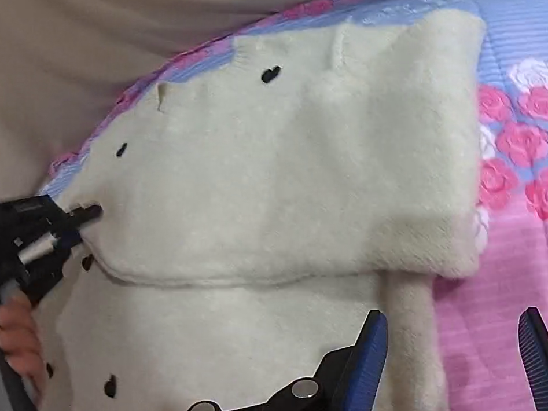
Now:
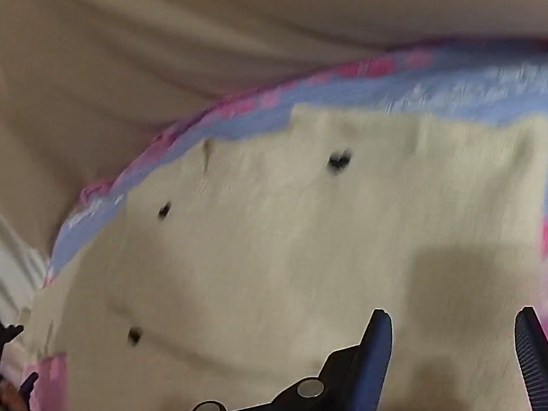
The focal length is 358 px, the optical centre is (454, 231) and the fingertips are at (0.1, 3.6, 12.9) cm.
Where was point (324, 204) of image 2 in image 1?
[263, 114]
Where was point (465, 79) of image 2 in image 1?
[393, 2]
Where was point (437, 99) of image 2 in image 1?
[366, 20]
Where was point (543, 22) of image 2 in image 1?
out of view
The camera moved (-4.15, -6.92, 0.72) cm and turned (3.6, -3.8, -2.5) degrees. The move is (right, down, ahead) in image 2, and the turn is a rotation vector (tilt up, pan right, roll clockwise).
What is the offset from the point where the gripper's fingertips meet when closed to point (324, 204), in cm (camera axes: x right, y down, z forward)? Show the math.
Same point in image 1: (263, 114)
Lens distortion: too large to triangulate
Depth by eye ≈ 23.9 cm
Right of the camera ≈ -9.1 cm
Down from the camera ≈ -1.9 cm
Offset = (right, down, depth) − fingertips = (-9.1, -1.9, 23.9) − (0.1, 3.6, 12.9) = (-9.2, -5.5, 11.0) cm
Between the fingers? no
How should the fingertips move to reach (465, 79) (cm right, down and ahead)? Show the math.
Same point in image 1: (393, 2)
Lens distortion: too large to triangulate
Depth by eye ≈ 30.8 cm
Right of the camera ≈ 1.0 cm
Down from the camera ≈ -13.9 cm
Offset = (right, down, depth) − fingertips = (1.0, -13.9, 30.8) − (0.1, 3.6, 12.9) = (0.9, -17.5, 17.9) cm
Between the fingers? no
